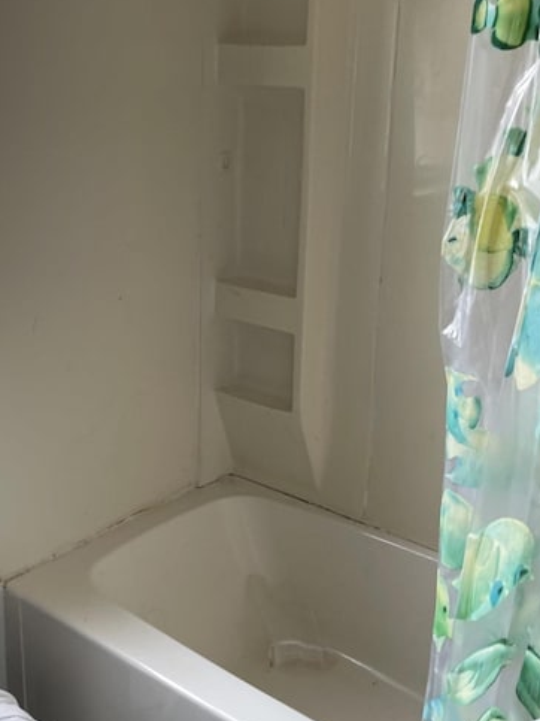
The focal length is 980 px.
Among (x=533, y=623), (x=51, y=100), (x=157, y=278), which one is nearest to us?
(x=533, y=623)

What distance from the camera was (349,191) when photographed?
198 cm

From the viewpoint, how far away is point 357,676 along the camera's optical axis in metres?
2.11

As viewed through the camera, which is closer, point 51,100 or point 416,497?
point 51,100

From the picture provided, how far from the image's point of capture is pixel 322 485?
2.18 m

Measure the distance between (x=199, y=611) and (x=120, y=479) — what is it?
0.34 m

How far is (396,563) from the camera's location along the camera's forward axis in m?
2.05

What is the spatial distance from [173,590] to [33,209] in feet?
2.84

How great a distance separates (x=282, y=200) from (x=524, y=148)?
1.02m

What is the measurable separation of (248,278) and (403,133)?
0.48m

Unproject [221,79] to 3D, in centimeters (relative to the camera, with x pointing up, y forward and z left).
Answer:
(58, 200, 10)

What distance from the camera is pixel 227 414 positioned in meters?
2.25

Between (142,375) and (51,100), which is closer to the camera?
(51,100)

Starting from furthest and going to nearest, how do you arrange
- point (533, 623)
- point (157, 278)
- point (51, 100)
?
point (157, 278) → point (51, 100) → point (533, 623)

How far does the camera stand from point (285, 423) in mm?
2148

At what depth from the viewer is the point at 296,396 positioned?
2097 mm

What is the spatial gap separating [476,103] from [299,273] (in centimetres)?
95

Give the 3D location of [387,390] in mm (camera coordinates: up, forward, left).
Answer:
(-61, 2027, -239)

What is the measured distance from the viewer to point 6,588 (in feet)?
6.06

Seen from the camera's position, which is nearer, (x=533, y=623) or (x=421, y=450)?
(x=533, y=623)

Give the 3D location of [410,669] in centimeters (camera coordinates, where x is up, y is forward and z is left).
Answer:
(-64, 206, -29)

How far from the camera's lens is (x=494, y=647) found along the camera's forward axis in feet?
3.81

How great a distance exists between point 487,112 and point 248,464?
4.42 ft
